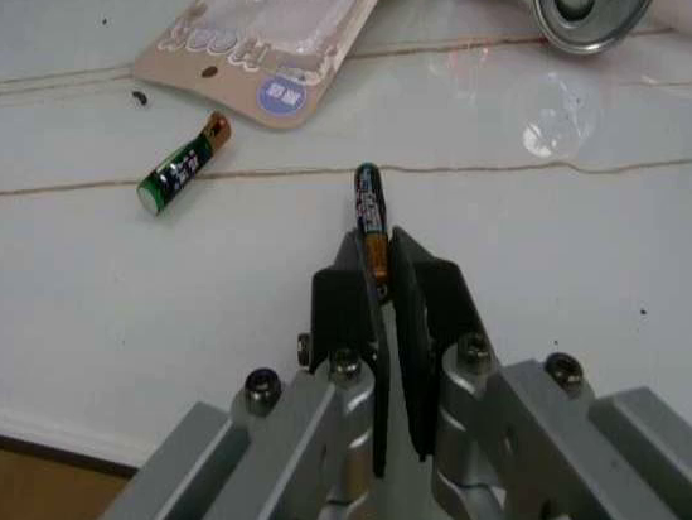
(1) I'd like the distance from the camera to pixel (196, 126). Use centimeters. A rough figure will do.
Solution: 17cm.
(2) From the camera, how far is pixel (138, 134)? Use centimeters. A rough figure will do.
Solution: Looks like 16cm.
(3) Which is nearest the camera out of pixel (105, 141) and pixel (172, 19)?
Solution: Pixel (105, 141) sits closer.
(4) Of pixel (522, 410) and pixel (138, 95), which one is farther from the camera?
Solution: Probably pixel (138, 95).
